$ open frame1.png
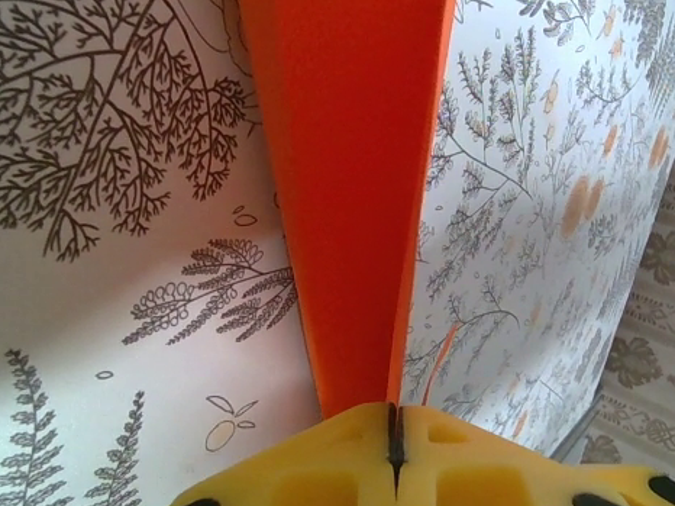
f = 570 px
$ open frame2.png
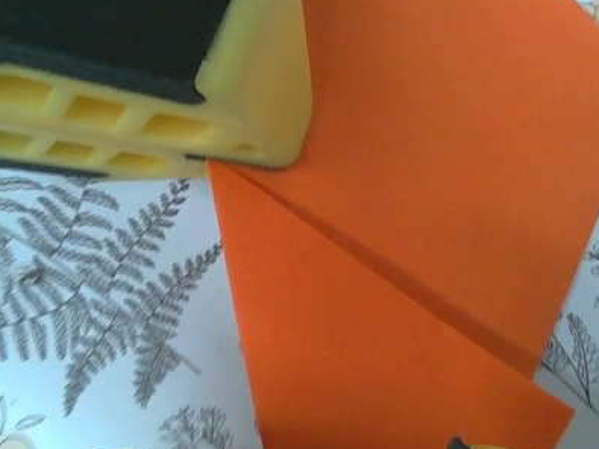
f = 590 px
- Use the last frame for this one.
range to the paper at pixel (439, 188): 14.4 cm.
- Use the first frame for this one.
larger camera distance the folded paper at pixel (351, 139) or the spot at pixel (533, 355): The spot at pixel (533, 355).
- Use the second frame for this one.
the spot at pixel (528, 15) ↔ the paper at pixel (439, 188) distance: 5.9 cm.
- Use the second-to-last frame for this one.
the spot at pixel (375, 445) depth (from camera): 7.7 cm.
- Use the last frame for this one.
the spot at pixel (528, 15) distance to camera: 16.4 cm.
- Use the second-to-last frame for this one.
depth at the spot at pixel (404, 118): 13.3 cm.
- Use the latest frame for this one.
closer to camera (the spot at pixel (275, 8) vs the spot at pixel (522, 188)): The spot at pixel (275, 8).
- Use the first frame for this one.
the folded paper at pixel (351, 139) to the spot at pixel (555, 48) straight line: 14.1 cm.
